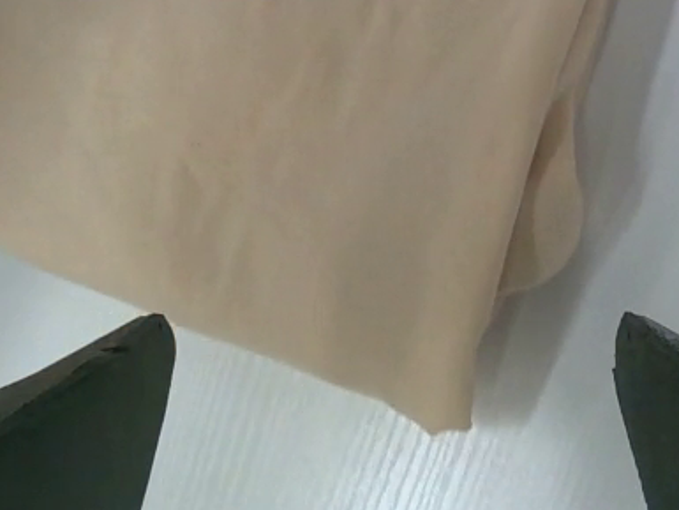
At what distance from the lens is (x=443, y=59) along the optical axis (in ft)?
0.754

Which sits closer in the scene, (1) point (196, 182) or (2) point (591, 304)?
(2) point (591, 304)

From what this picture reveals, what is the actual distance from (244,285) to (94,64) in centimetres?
11.0

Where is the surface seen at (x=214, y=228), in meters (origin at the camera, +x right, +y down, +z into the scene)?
(-0.041, -0.009, 0.261)

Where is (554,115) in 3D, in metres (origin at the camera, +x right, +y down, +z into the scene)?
(0.065, -0.042, 0.224)

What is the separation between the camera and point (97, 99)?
290 millimetres

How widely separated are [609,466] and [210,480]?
146 millimetres

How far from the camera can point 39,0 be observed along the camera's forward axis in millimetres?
309

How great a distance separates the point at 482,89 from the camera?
21.7cm

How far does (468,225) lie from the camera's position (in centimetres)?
21.6

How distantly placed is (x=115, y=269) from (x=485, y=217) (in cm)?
14.3

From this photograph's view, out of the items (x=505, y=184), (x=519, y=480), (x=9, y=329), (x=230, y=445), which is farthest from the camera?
(x=9, y=329)

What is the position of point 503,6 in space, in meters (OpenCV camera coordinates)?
(0.048, -0.073, 0.219)

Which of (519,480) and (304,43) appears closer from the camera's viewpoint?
(519,480)

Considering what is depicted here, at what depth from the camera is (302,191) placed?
0.246m

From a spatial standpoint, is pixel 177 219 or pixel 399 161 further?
pixel 177 219

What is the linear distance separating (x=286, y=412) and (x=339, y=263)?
0.073 meters

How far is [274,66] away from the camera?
0.859 ft

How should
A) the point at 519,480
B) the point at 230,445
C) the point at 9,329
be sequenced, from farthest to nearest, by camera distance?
the point at 9,329, the point at 230,445, the point at 519,480

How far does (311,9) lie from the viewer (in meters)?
0.260

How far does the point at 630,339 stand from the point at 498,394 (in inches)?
4.26

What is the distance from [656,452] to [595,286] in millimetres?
115

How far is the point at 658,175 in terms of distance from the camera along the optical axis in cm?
22.9
